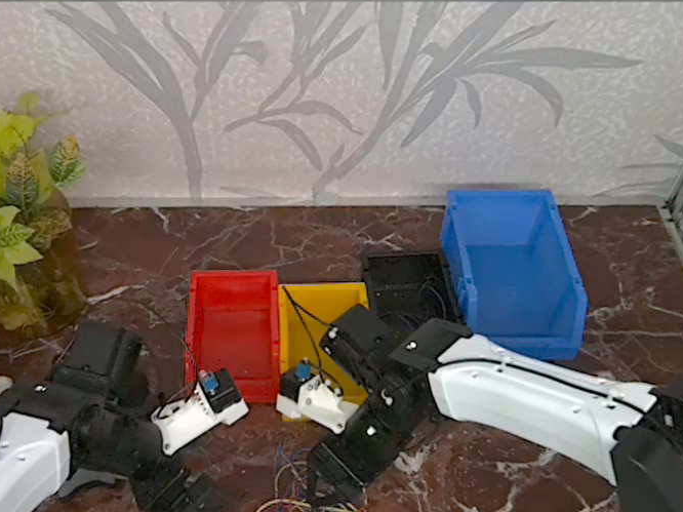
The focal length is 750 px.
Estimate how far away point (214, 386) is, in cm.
73.2
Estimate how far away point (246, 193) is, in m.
1.264
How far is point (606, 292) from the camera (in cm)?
112.3
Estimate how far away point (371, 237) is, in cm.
118.9
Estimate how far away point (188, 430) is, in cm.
73.6
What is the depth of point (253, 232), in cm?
120.5
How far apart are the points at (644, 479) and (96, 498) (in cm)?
65.2
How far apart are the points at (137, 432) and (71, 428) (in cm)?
13.7
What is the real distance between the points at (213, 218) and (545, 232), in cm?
51.0
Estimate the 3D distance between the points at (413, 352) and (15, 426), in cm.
33.8
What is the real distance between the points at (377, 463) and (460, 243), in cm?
37.2
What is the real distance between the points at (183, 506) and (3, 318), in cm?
47.0
